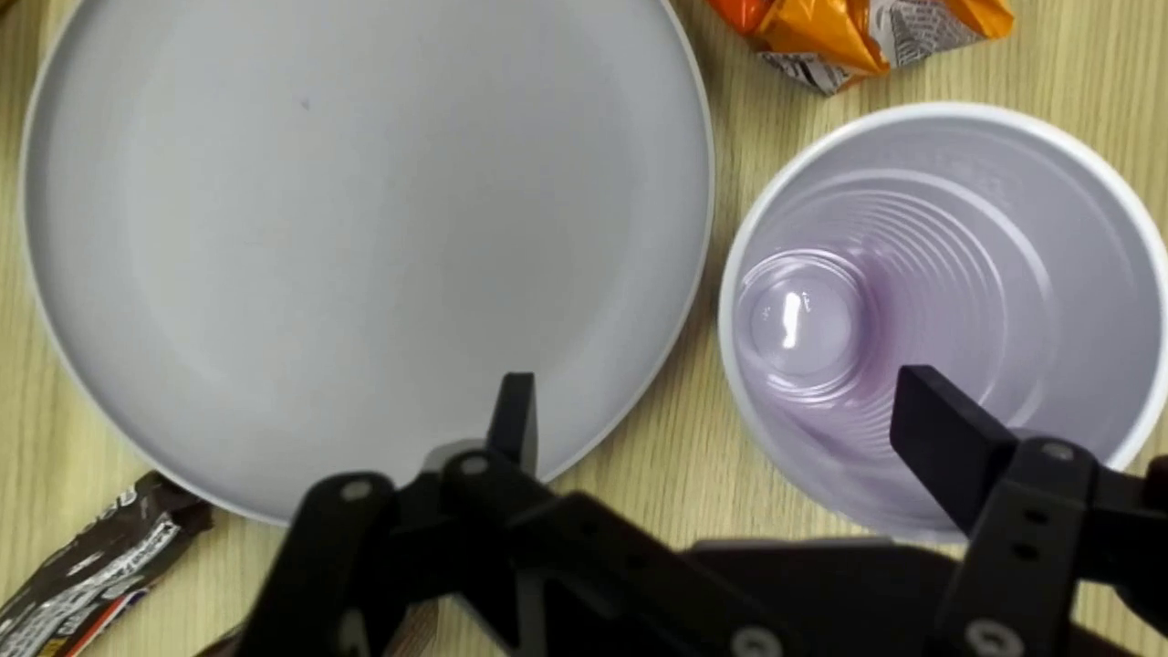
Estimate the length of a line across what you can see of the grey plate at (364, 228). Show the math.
Actual size: about 25.7 cm
Edge pixels: (30, 262), (703, 262)
Size in pixels = 703 - 30 = 673 px
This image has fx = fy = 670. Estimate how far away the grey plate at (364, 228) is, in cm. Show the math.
Distance from the camera = focal length * actual size / size in pixels = 670 * 25.7 / 673 = 25.6 cm
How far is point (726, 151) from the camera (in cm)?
25.9
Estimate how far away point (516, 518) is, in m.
0.095
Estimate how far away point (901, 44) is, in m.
0.240
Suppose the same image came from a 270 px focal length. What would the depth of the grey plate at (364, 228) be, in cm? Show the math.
Distance from the camera = focal length * actual size / size in pixels = 270 * 25.7 / 673 = 10.3 cm
